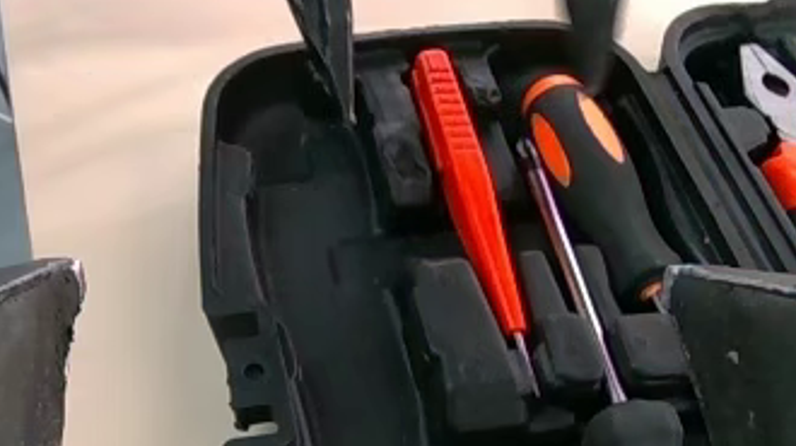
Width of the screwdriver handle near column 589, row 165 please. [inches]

0.9 inches.

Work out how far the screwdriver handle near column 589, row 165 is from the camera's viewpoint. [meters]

0.279 meters.

